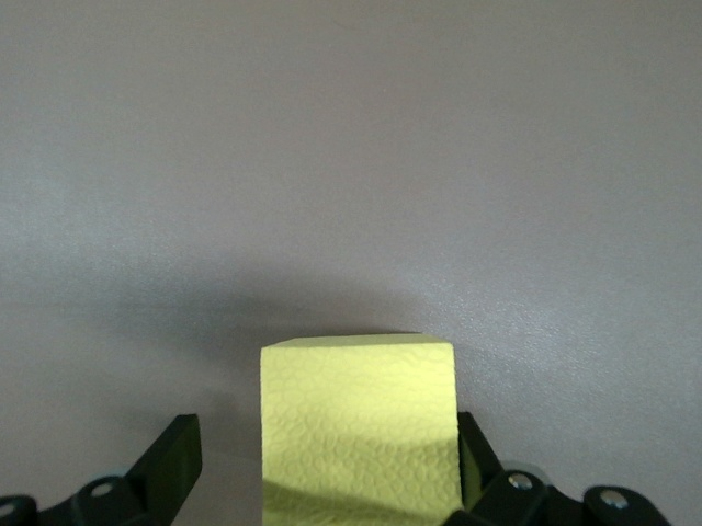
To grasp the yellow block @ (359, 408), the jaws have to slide right.
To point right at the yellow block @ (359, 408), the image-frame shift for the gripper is up.
